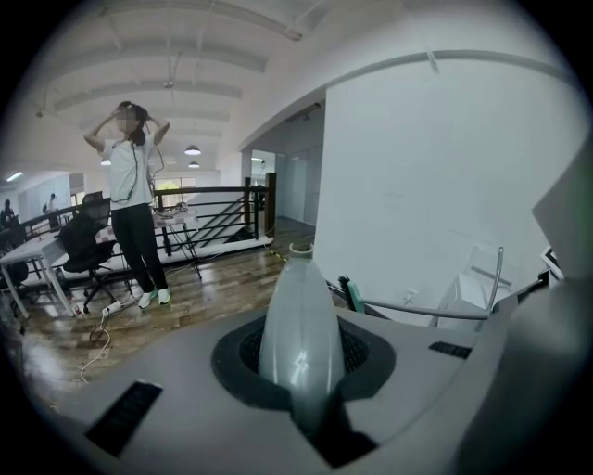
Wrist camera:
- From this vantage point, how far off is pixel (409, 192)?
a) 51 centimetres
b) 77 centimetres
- b
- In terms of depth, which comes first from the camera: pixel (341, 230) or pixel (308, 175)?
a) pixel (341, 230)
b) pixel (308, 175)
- a
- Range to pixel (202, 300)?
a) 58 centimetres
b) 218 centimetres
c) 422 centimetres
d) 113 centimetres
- d
